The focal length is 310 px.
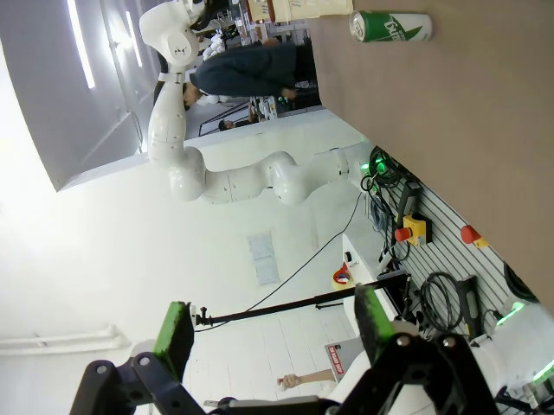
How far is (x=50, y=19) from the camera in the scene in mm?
2004

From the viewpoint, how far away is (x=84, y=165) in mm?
2535

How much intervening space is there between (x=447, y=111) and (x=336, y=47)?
1.627 ft

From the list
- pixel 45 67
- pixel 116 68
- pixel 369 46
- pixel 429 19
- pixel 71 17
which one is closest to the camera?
pixel 429 19

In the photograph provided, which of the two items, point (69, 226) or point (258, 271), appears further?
point (258, 271)

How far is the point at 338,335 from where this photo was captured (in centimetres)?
298.6

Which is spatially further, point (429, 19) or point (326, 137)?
point (326, 137)

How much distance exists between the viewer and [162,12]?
600 mm

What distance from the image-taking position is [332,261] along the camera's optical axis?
2.73 m

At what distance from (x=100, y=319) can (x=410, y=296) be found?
299.5 centimetres

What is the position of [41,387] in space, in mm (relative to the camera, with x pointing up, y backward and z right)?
(-2121, -2532, -2864)

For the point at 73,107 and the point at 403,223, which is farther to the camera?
the point at 73,107

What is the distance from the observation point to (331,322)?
123.14 inches

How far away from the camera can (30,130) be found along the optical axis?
68.47 inches

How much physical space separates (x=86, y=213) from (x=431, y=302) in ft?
7.70

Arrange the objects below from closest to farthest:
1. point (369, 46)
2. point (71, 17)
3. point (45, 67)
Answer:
point (369, 46) → point (45, 67) → point (71, 17)

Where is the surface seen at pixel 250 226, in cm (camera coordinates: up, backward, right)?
(-10.7, -243.1, -20.6)

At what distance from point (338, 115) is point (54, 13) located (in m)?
3.18

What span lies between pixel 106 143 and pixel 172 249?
5.723 feet

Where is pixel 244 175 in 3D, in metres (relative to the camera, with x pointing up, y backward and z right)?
(0.124, -1.027, -0.108)

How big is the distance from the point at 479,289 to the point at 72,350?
403.8cm

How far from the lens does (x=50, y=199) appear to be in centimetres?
199.5

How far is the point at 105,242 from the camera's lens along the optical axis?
2273mm
